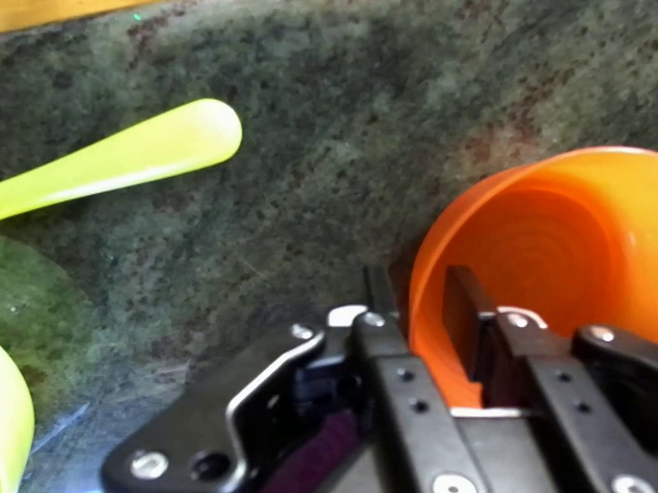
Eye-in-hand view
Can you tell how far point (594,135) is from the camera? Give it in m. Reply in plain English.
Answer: Along the camera's viewing axis, point (594,135) is 0.200 m out.
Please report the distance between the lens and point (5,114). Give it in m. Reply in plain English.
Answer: Looking through the camera, point (5,114) is about 0.176 m away.
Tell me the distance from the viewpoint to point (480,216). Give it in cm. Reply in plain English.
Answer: From the viewpoint of this photo, point (480,216) is 20.0 cm away.
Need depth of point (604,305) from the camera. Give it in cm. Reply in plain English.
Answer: The range from the camera to point (604,305) is 21.2 cm.
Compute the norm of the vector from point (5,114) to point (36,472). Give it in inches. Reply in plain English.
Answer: The direct distance between point (5,114) and point (36,472) works out to 6.0 in.
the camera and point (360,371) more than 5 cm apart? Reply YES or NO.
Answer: YES.
